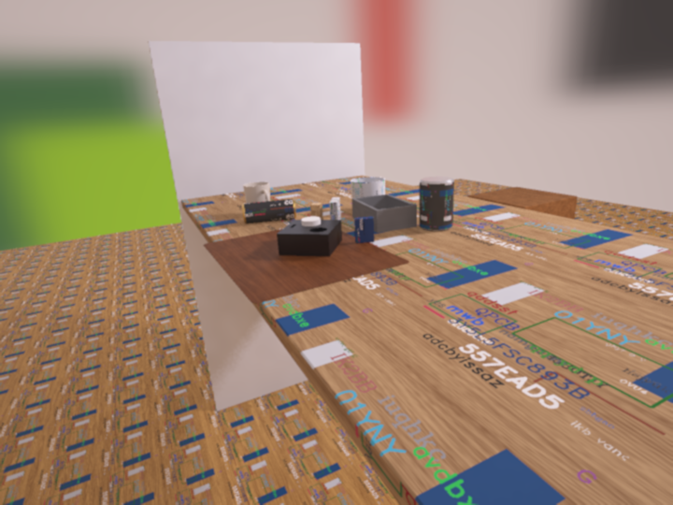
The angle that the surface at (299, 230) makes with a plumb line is 87 deg.
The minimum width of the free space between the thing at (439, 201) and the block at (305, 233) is 0.18 m.
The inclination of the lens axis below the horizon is 19 deg.
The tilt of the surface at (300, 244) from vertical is 0 deg.
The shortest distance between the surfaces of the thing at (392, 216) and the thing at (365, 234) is 0.06 m.
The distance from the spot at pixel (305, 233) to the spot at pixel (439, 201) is 0.30 m.
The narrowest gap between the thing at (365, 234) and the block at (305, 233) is 0.03 m.
